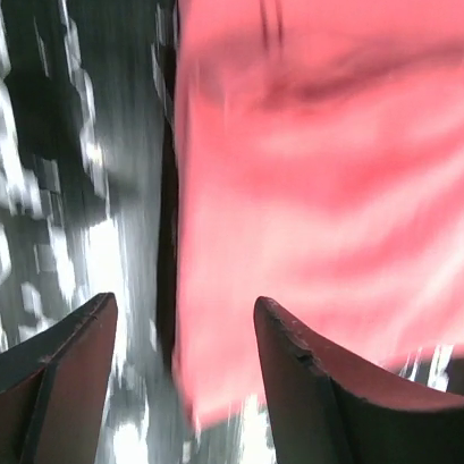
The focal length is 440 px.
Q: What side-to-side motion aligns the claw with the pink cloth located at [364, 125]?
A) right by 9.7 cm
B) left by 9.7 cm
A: A)
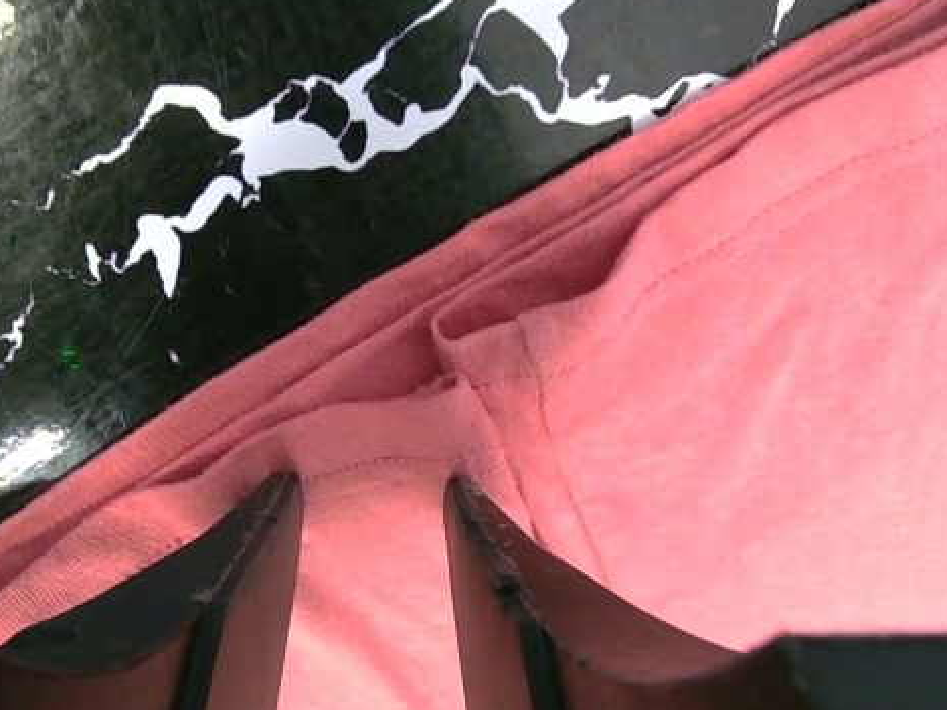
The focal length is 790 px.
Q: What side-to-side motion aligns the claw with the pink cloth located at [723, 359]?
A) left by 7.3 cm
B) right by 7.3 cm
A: B)
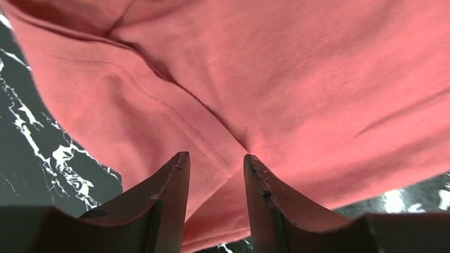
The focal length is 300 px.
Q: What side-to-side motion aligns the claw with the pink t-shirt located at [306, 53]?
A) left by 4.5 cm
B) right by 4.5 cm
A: B)
